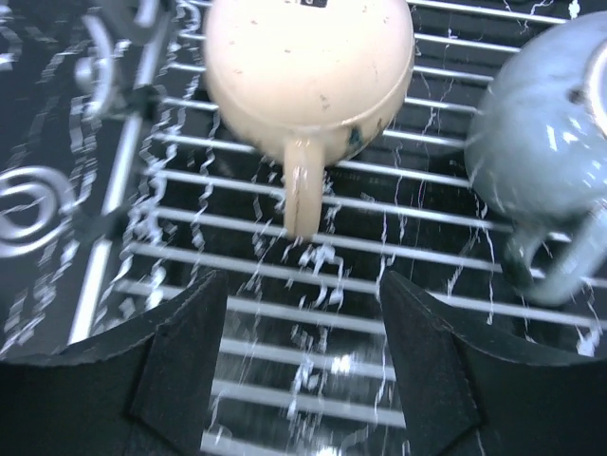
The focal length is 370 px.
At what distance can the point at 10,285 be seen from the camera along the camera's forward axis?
0.26m

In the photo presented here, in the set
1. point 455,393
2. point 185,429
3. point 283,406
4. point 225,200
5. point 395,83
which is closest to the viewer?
point 455,393

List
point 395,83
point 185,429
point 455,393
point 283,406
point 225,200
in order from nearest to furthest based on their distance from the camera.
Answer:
point 455,393 → point 185,429 → point 395,83 → point 283,406 → point 225,200

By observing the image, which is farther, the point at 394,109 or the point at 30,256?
the point at 30,256

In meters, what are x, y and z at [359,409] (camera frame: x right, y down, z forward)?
(0.035, 0.119, 0.248)

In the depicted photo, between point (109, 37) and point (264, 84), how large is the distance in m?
0.07

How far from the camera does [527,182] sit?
16.3cm

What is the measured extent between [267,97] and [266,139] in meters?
0.02

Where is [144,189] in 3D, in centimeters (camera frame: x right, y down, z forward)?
(-11.9, -3.1, 27.2)

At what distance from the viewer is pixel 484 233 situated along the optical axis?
0.26 m

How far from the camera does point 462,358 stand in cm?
7.2

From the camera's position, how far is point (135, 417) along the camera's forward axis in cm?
7.1

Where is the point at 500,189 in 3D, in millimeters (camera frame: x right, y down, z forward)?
(95, -21, 181)

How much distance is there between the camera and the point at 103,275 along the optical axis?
7.79 inches

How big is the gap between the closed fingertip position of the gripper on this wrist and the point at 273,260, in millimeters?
116

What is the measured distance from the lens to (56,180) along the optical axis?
199 mm

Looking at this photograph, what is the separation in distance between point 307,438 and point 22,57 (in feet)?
1.17

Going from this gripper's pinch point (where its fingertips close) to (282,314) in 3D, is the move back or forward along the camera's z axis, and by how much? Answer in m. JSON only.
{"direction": "forward", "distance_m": 0.108}

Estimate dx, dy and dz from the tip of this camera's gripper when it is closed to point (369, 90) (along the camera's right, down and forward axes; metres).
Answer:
(0.028, -0.078, 0.005)

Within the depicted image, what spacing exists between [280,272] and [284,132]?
124 mm

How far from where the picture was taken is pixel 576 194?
15.1 cm

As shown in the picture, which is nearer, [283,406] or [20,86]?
[283,406]

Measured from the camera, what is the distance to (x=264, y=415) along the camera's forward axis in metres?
0.25

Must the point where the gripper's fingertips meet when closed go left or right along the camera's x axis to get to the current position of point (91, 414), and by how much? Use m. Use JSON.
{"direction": "left", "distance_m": 0.032}

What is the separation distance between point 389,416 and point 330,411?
0.04 metres

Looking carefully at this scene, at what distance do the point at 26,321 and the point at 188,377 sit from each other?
22.9 cm

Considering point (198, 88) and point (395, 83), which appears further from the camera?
point (198, 88)
